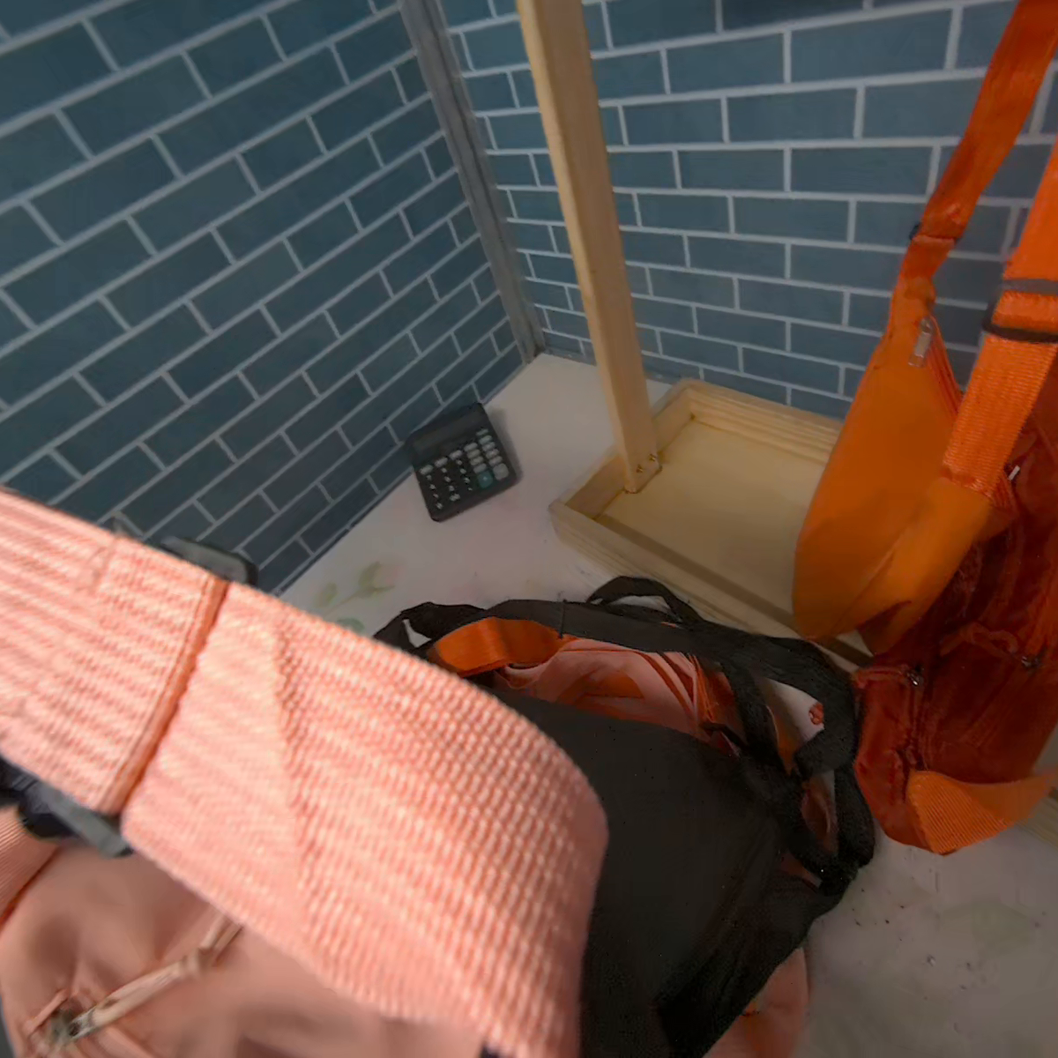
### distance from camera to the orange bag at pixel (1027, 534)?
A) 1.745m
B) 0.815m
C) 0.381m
C) 0.381m

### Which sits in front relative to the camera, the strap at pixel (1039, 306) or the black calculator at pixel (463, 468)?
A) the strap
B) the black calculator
A) the strap

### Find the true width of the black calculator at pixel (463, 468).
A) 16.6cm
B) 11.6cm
B) 11.6cm

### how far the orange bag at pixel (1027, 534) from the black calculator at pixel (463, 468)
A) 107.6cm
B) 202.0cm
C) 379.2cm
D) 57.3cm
D) 57.3cm

